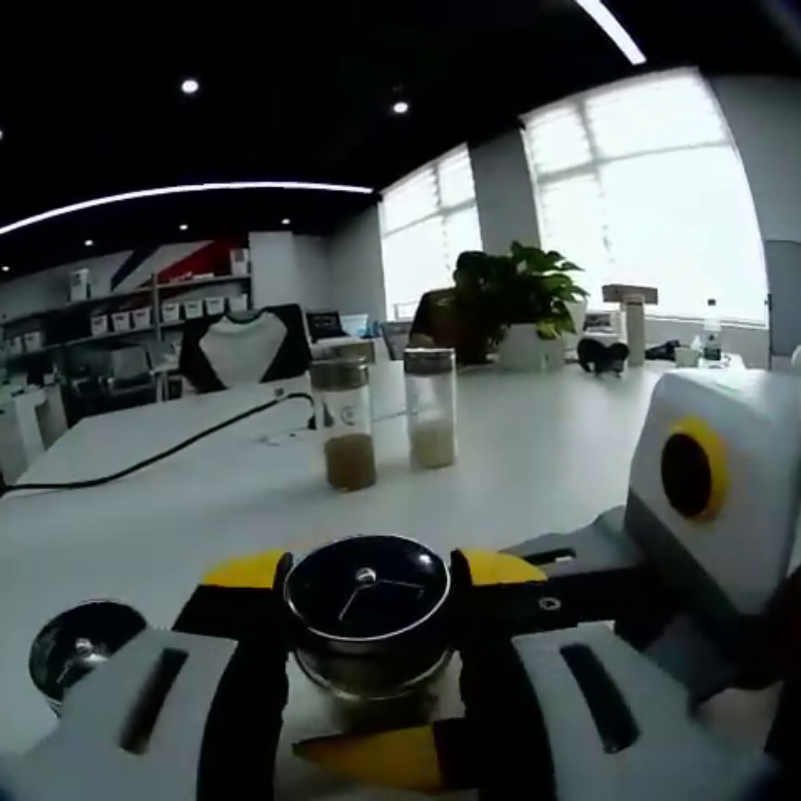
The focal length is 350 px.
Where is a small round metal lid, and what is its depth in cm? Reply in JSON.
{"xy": [361, 588], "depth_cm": 8.9}
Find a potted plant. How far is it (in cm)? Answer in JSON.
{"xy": [518, 296], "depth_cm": 87.7}
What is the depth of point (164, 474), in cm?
38.1
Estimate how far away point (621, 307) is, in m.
1.473
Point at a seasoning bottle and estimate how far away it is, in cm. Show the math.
Pixel: (339, 387)
Endpoints: (318, 426), (371, 422)
Span in pixels = √((371 - 318)² + (426 - 422)²) = 53 px
Physical span ≈ 5.0 cm
Depth = focal length · physical span / span in pixels = 350 · 5.0 / 53 = 33.0 cm
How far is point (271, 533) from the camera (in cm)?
26.1
